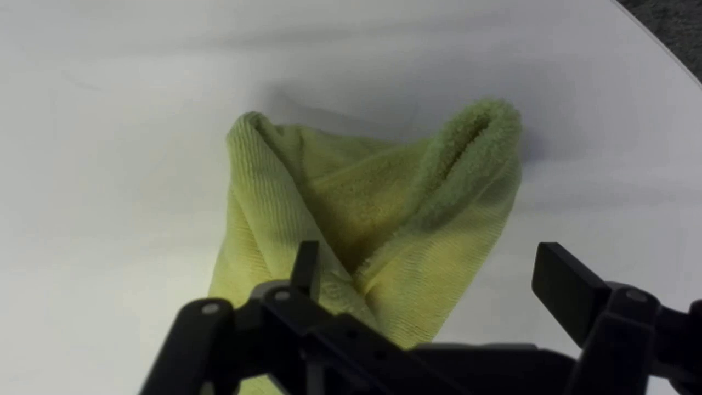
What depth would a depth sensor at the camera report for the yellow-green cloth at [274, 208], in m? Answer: around 0.176 m
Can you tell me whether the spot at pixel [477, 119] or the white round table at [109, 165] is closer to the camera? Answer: the spot at pixel [477, 119]
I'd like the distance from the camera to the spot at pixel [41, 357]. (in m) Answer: around 0.248 m
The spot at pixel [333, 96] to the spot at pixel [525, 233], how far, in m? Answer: around 0.134 m
